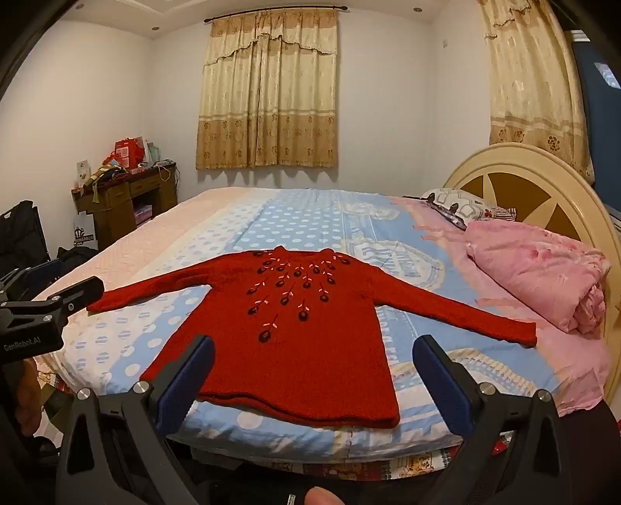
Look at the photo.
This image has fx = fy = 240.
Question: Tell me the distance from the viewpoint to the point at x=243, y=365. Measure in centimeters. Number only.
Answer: 31.3

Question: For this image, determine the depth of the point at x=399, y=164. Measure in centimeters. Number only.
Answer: 216.9

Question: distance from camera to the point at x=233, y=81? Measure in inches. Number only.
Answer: 70.5

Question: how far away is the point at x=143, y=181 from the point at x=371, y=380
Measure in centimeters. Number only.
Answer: 244.9

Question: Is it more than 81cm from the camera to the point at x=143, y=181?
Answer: Yep.

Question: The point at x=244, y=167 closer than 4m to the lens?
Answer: Yep.

